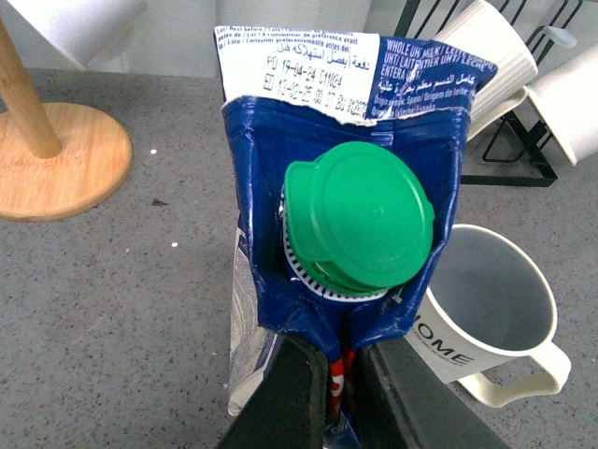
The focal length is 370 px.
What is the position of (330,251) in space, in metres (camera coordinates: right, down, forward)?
(0.006, 0.004, 0.067)

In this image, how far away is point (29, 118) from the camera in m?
0.278

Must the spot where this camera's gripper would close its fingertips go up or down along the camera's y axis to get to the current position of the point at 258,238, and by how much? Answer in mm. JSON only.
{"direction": "up", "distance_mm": 17}

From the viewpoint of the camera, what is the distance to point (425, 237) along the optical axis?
0.074 meters

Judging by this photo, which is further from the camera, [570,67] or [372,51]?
[570,67]

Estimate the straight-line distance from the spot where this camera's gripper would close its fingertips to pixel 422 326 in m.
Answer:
0.128

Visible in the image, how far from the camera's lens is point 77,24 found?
227 mm

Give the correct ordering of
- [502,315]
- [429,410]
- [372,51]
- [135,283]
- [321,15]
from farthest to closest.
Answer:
[321,15]
[135,283]
[502,315]
[372,51]
[429,410]

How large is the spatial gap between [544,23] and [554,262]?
255mm

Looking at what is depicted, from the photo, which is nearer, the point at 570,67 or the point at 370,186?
the point at 370,186

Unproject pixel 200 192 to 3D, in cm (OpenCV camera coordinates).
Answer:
(-8.7, -3.4, 33.4)

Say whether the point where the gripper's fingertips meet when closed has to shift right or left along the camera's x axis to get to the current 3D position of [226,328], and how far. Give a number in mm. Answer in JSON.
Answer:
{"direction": "left", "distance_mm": 61}

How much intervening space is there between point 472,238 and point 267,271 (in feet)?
0.657

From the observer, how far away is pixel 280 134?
0.253ft

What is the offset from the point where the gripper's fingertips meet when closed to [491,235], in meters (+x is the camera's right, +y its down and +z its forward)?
(0.110, -0.015, 0.130)

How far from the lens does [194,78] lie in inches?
16.85

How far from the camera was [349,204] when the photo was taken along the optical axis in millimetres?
70

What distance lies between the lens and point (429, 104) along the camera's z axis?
0.270 ft

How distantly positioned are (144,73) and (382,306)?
0.432 m

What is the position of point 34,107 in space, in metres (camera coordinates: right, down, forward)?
(-0.196, -0.091, 0.274)

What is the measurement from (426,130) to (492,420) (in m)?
0.262

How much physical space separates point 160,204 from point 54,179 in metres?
0.084

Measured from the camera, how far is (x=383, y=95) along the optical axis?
0.084 meters

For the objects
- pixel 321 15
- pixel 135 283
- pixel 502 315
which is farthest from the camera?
pixel 321 15

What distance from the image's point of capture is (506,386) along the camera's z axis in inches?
9.51

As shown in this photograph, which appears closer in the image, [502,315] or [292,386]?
[292,386]
